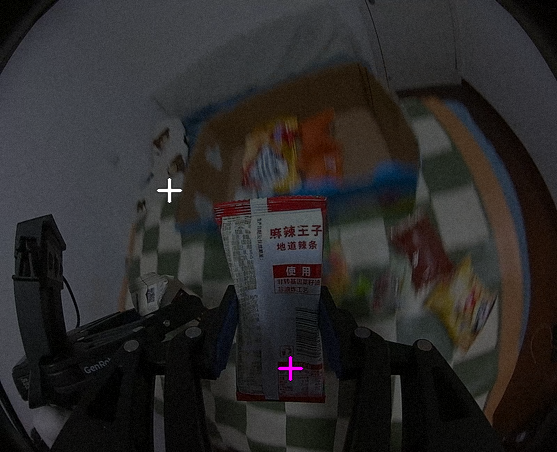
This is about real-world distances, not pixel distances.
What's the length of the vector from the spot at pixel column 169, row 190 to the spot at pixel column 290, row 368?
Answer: I get 123.5 centimeters.
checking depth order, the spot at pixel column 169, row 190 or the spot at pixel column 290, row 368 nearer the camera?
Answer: It looks like the spot at pixel column 290, row 368 is nearer.
